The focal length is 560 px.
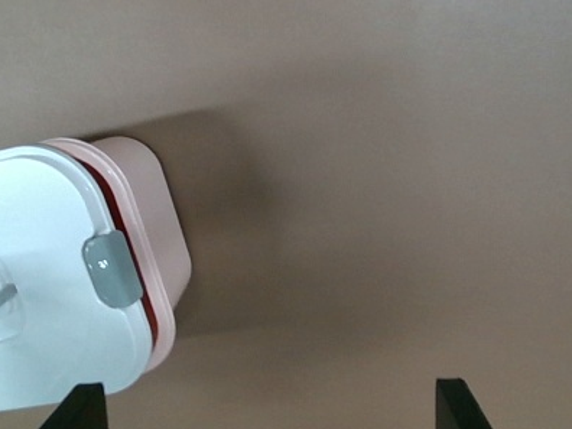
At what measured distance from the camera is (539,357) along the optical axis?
62.6cm

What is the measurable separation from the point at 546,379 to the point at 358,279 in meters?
0.245

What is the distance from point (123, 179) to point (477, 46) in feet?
1.163

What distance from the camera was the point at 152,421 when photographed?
753 millimetres

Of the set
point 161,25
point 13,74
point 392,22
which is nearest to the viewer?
point 392,22

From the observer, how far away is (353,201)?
60.5cm

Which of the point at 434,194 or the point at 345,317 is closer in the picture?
the point at 434,194

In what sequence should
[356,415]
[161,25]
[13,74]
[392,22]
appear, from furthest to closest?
[356,415]
[13,74]
[161,25]
[392,22]

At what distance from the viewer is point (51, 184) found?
1.466 ft

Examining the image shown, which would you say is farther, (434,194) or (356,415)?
(356,415)

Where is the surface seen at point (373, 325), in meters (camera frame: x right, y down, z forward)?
(0.102, 0.128, 0.650)

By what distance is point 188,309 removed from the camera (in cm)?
68.6

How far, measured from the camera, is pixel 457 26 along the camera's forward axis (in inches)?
20.73

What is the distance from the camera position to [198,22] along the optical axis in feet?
1.866

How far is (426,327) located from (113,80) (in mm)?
444

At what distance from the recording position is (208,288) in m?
0.672

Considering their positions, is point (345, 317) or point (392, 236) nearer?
point (392, 236)

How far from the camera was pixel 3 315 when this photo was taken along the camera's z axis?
48.7 centimetres

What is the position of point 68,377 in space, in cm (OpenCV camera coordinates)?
(-19.0, 14.3, 50.4)

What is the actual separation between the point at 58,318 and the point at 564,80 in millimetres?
512

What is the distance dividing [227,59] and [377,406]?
444 millimetres

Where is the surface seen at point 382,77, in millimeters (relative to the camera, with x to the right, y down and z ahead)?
(97, -139, 555)

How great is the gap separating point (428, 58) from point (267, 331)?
1.188ft
